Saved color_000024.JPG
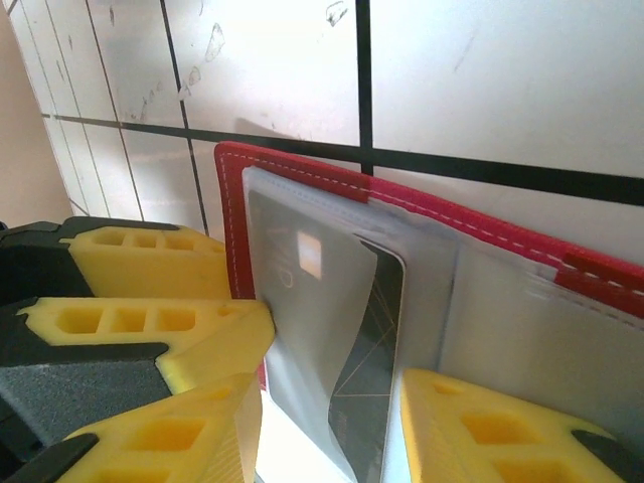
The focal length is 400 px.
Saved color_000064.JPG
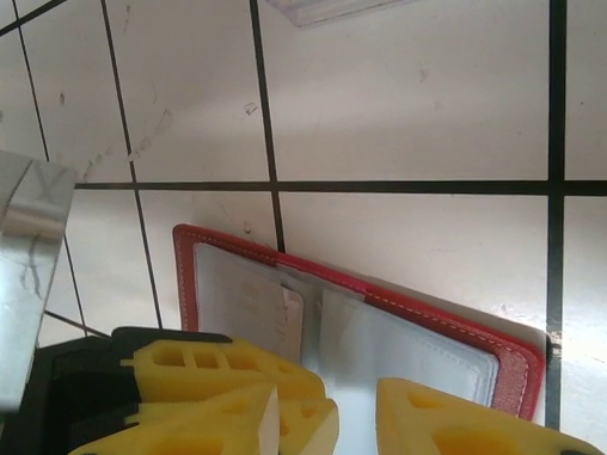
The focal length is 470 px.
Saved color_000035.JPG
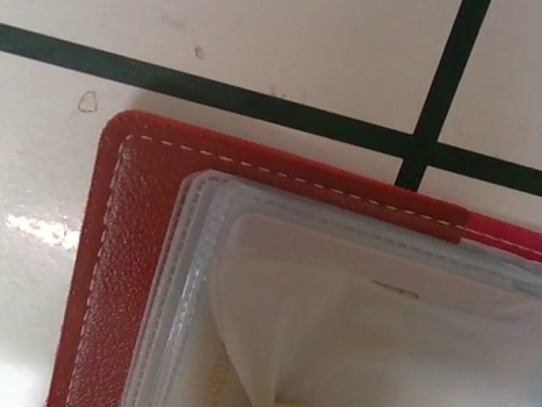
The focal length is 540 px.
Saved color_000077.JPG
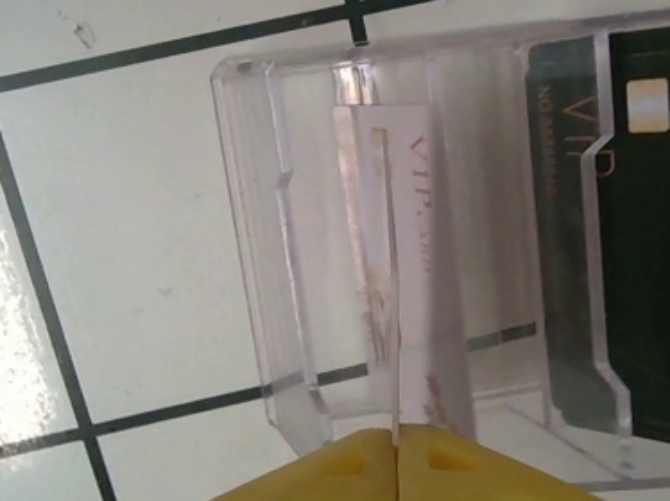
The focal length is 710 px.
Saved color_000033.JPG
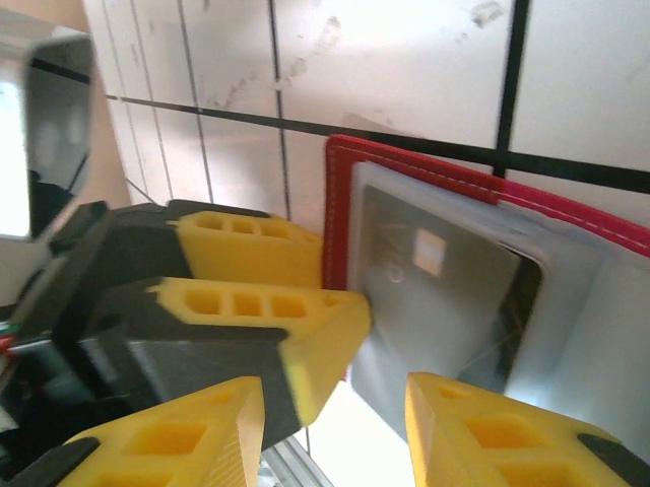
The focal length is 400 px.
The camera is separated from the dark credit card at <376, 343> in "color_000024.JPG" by 9.4 cm.
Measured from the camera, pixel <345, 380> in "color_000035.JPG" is 8.9 cm away.
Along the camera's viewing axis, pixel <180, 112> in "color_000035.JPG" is 8.4 cm out.
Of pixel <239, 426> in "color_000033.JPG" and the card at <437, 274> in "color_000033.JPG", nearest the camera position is pixel <239, 426> in "color_000033.JPG".
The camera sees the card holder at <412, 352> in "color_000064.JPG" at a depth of 15.0 cm.
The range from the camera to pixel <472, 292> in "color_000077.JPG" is 19.4 cm.
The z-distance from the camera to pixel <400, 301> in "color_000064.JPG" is 15.5 cm.
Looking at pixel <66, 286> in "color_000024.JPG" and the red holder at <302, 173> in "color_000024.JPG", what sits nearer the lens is the red holder at <302, 173> in "color_000024.JPG".
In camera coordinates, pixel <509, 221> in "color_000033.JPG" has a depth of 8.8 cm.
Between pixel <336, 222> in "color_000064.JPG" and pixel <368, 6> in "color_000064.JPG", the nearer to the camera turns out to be pixel <368, 6> in "color_000064.JPG".
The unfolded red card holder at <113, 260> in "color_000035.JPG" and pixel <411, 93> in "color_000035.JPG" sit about 5.5 cm from each other.
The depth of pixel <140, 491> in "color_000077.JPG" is 21.7 cm.
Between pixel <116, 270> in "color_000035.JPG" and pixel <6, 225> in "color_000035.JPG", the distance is 2.1 cm.
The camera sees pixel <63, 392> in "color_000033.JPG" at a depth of 9.7 cm.
